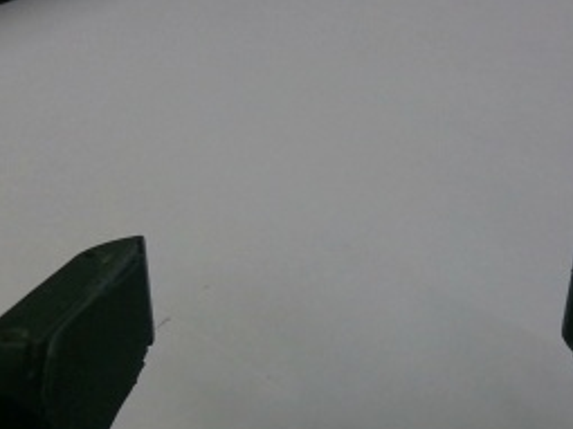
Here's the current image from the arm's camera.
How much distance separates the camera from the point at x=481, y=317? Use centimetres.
~15.6 cm
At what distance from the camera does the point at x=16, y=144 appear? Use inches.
~9.7 in
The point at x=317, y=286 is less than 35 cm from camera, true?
yes
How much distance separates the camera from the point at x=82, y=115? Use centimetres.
~26.1 cm
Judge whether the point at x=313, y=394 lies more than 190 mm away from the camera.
no
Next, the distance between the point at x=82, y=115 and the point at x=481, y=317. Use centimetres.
~21.7 cm
